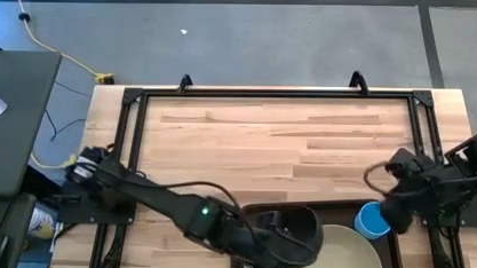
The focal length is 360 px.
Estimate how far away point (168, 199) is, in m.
0.612
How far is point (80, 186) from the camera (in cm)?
63.9
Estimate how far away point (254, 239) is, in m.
0.576
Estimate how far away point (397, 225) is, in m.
0.646
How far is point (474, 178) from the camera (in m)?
0.561
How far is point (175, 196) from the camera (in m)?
0.614
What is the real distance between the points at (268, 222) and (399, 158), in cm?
28.2
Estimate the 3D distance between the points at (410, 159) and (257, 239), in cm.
32.0
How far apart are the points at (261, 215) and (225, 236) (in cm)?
16.2
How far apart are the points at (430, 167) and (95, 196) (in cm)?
74.7
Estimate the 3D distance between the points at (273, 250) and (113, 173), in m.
0.299
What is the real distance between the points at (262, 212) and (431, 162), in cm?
36.0
